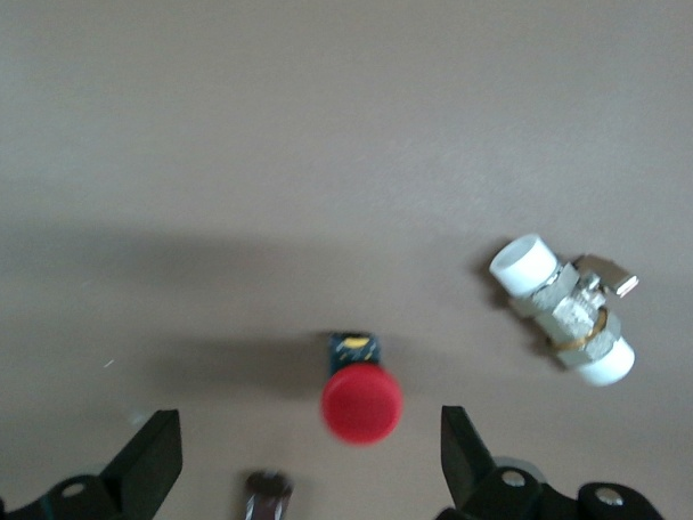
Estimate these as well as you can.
Looking at this frame, how far are the fingertips from the fitting at x=562, y=310? A rough figure will do. Tell me briefly.
Something like 6 in.
Is my end effector aligned on the red button at x=361, y=404 inside 0.37 in?
No.
